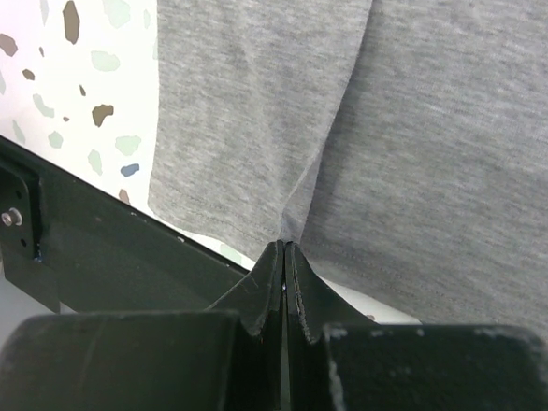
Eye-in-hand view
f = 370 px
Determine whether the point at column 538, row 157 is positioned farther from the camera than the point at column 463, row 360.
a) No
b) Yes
b) Yes

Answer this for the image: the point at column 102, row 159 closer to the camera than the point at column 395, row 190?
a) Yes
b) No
b) No

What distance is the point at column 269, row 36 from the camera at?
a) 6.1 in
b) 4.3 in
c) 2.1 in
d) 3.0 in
a) 6.1 in

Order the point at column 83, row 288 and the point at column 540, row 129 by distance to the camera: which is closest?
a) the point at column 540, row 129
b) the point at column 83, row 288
a) the point at column 540, row 129

